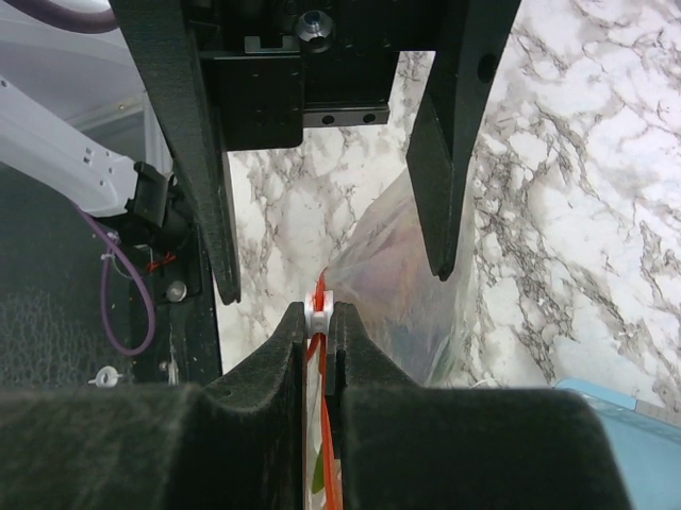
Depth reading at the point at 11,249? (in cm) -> about 67.4 centimetres
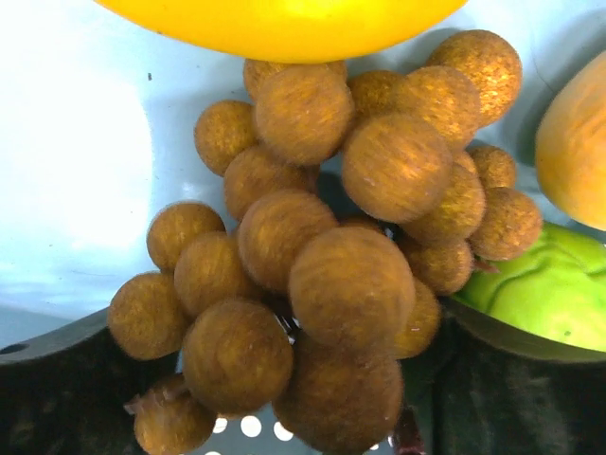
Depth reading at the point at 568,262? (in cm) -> about 11.4 centimetres
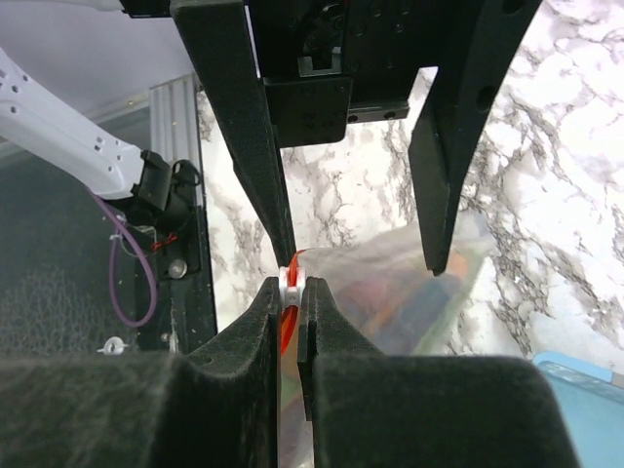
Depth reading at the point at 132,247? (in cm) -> about 61.7 centimetres
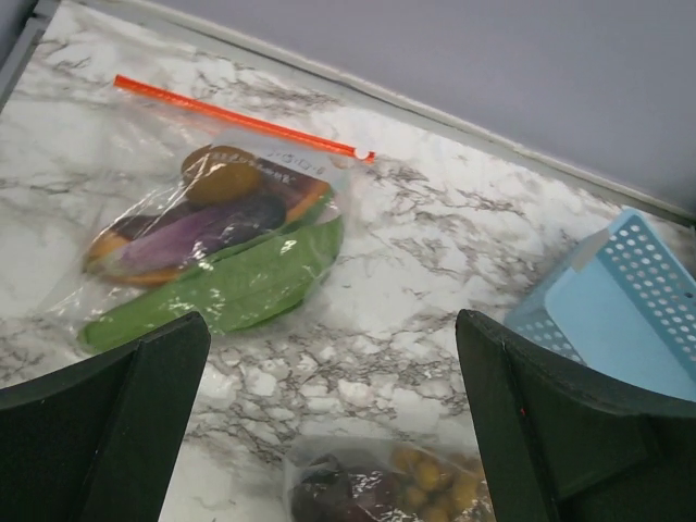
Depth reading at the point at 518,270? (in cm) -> about 53.7 centimetres
